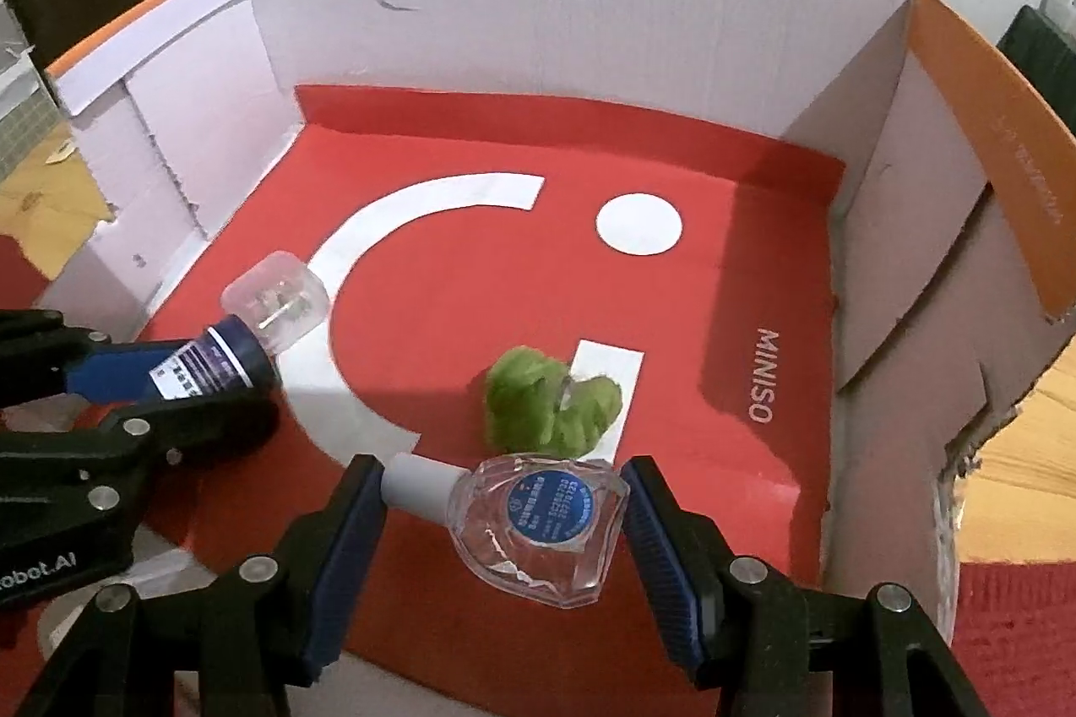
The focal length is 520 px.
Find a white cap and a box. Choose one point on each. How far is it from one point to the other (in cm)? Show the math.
White cap: pixel (416, 483), depth ~ 10.7 cm
Box: pixel (852, 239), depth ~ 16.1 cm
Gap in the image plane ~ 16.4 cm
Depth gap = 16.1 - 10.7 = 5.4 cm
Straight-line distance = sqrt(gap in the image plane**2 + depth gap**2) = sqrt(16.4**2 + 5.4**2) = 17.3 cm
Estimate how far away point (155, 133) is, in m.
0.170
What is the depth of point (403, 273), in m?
0.189
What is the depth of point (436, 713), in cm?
10.3
